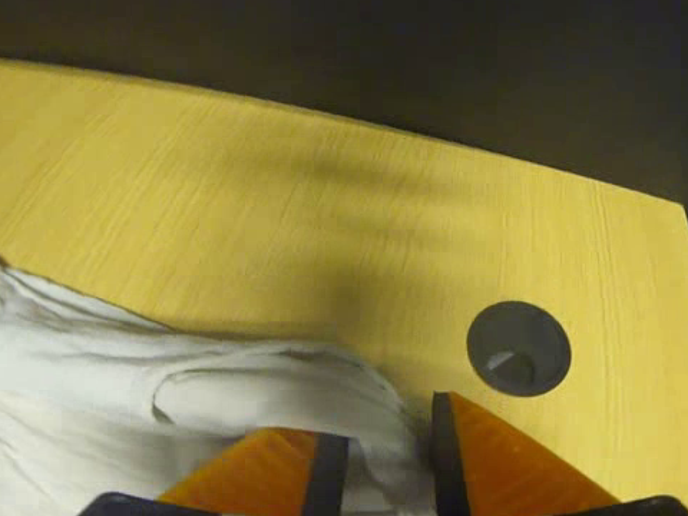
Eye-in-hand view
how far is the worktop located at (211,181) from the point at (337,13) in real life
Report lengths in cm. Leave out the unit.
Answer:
14.1
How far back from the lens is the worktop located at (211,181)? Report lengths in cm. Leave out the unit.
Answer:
28.0
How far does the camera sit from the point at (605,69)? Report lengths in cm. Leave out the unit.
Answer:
21.6
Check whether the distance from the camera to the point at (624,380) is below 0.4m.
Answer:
yep
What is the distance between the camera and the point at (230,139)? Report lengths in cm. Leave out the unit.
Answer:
30.1
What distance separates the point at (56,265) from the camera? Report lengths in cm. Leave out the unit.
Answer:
22.8
